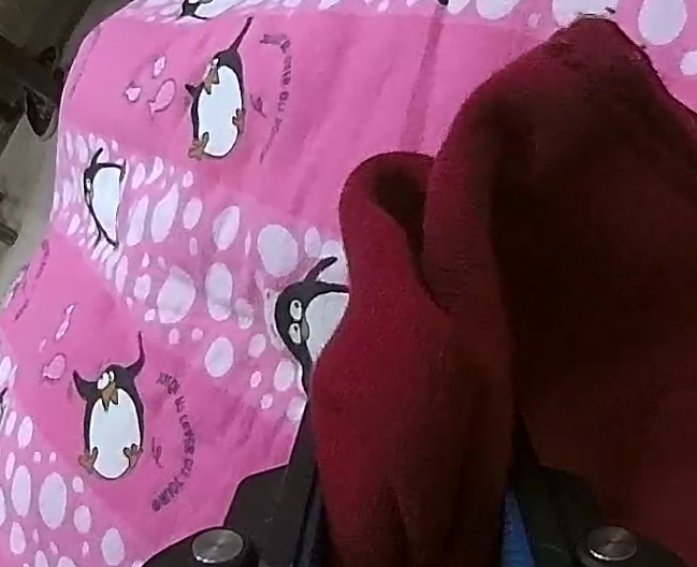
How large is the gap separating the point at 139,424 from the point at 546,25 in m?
0.204

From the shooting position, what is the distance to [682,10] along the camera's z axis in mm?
141

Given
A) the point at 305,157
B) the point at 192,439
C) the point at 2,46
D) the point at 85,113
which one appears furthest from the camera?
the point at 2,46

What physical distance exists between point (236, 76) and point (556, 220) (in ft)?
0.557

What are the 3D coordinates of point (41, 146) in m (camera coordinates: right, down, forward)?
(-0.880, -0.378, 1.717)

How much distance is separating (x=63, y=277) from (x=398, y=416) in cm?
30.0

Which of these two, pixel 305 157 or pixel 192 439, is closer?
pixel 305 157

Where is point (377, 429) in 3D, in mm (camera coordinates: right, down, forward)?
(4, 19, 84)

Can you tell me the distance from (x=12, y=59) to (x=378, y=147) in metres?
1.303

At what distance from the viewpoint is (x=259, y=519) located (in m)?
0.085

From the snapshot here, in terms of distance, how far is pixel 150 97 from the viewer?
286mm

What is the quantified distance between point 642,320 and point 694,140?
0.034 m

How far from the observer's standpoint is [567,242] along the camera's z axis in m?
0.107

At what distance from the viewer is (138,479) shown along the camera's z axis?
24.0cm

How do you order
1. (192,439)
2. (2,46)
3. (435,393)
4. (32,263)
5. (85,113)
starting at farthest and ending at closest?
1. (2,46)
2. (32,263)
3. (85,113)
4. (192,439)
5. (435,393)

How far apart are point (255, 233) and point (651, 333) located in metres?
0.145

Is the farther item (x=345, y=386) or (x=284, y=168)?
(x=284, y=168)

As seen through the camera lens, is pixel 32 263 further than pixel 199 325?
Yes

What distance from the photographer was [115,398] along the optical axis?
259mm

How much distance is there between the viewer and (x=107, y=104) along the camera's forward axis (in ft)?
1.028

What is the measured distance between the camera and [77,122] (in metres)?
0.343

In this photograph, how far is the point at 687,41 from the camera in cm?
14.0

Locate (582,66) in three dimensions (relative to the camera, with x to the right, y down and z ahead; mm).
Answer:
(38, -35, 99)
